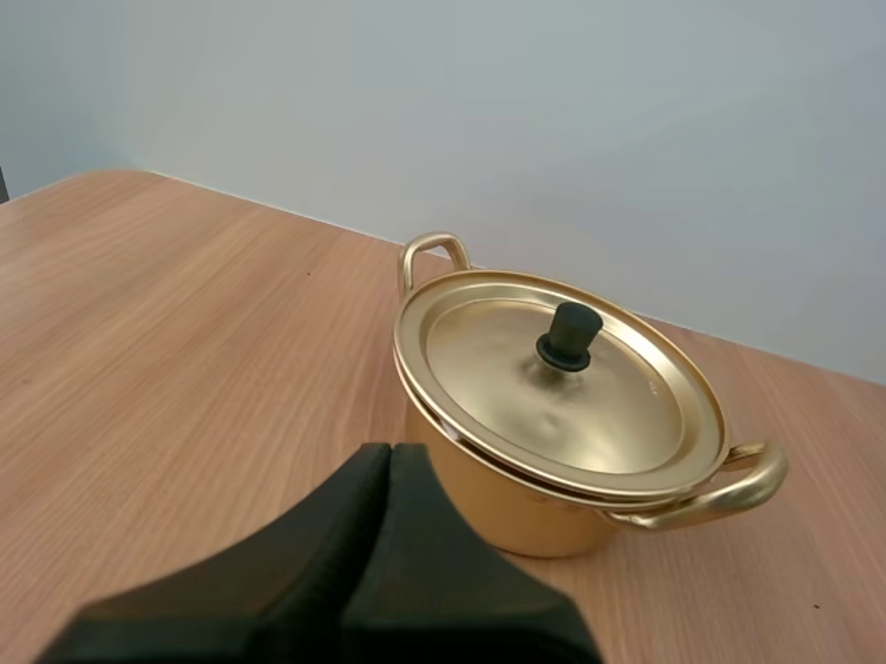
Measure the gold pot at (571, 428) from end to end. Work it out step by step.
Actual span ≈ 15.3 cm
Edges: (395, 357), (751, 507)
Span in pixels = √((751 - 395)² + (507 - 357)²) = 386 px
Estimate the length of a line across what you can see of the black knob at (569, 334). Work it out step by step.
Actual span ≈ 3.2 cm
Edges: (557, 366), (581, 304)
Span in pixels = √((581 - 557)² + (366 - 304)²) = 66 px
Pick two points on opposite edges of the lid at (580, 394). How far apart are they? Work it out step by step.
Actual span ≈ 16.2 cm
Edges: (400, 312), (722, 459)
Span in pixels = √((722 - 400)² + (459 - 312)²) = 354 px
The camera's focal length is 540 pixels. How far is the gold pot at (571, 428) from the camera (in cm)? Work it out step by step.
Depth = focal length · actual span / span in pixels = 540 · 15.3 / 386 = 21.4 cm
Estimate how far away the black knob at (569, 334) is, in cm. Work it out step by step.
Depth = focal length · actual span / span in pixels = 540 · 3.2 / 66 = 26.2 cm
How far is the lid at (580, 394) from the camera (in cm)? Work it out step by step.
Depth = focal length · actual span / span in pixels = 540 · 16.2 / 354 = 24.7 cm
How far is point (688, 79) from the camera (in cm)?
38.7
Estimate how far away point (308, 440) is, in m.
0.28
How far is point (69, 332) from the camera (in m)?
0.30
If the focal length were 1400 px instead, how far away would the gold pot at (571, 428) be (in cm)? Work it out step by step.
Depth = focal length · actual span / span in pixels = 1400 · 15.3 / 386 = 55.5 cm
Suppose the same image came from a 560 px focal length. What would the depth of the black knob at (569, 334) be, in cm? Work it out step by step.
Depth = focal length · actual span / span in pixels = 560 · 3.2 / 66 = 27.2 cm
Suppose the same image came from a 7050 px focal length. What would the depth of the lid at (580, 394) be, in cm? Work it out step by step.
Depth = focal length · actual span / span in pixels = 7050 · 16.2 / 354 = 322.6 cm
